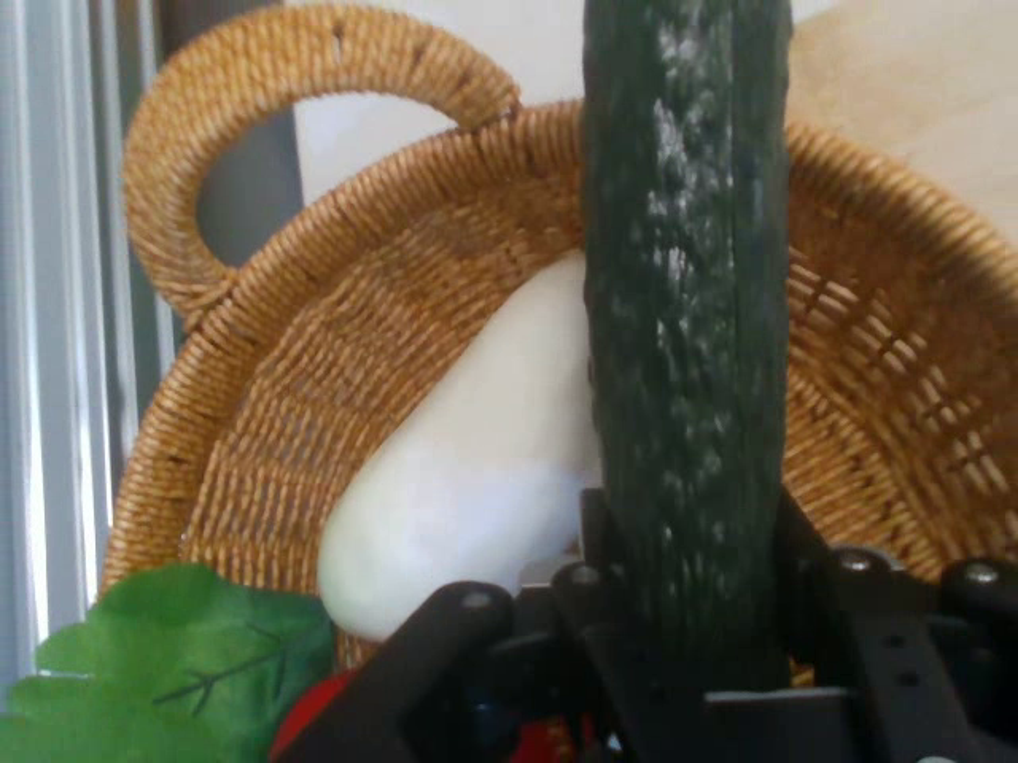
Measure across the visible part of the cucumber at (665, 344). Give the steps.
True size ≈ 3.0 cm
Endpoints: (592, 344), (786, 344)
Size in the image = 786 - 592 = 194 px
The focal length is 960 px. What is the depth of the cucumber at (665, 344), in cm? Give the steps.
Depth = focal length · true size / size in the image = 960 · 3.0 / 194 = 14.8 cm
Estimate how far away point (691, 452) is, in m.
0.14
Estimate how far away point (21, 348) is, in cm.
44.9
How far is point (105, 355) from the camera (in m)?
0.45
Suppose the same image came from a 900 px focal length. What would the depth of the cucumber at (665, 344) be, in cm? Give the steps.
Depth = focal length · true size / size in the image = 900 · 3.0 / 194 = 13.9 cm
